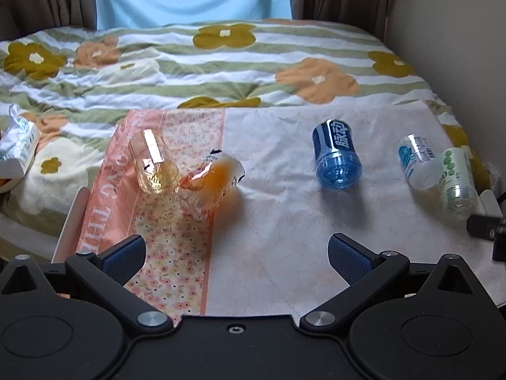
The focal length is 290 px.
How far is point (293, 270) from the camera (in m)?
0.320
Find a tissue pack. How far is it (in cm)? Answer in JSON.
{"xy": [16, 147], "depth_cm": 59.5}
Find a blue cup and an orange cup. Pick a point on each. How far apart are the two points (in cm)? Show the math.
Blue cup: pixel (337, 155), depth ≈ 36.1 cm
Orange cup: pixel (213, 180), depth ≈ 34.6 cm
Gap in the image plane ≈ 16.5 cm
Depth gap = 36.1 - 34.6 = 1.5 cm
Distance = √(gap in the image plane² + depth gap²) = √(16.5² + 1.5²) = 16.6 cm
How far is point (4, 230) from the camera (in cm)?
59.0
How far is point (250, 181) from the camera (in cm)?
41.0
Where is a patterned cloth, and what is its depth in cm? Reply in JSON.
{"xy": [281, 251], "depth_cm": 33.9}
